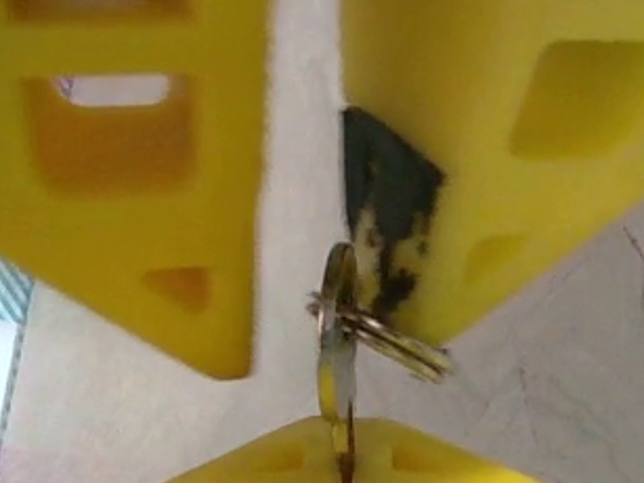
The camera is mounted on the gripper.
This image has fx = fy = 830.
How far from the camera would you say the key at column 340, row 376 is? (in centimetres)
I'd estimate 8.1 centimetres.
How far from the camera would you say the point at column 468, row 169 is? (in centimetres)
I'd estimate 5.8 centimetres.
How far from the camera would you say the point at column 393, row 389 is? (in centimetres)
I'd estimate 30.7 centimetres.
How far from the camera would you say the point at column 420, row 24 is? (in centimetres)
I'd estimate 6.2 centimetres.
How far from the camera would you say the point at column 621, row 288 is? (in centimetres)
I'd estimate 24.4 centimetres.
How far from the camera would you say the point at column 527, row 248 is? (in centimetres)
I'd estimate 6.7 centimetres.
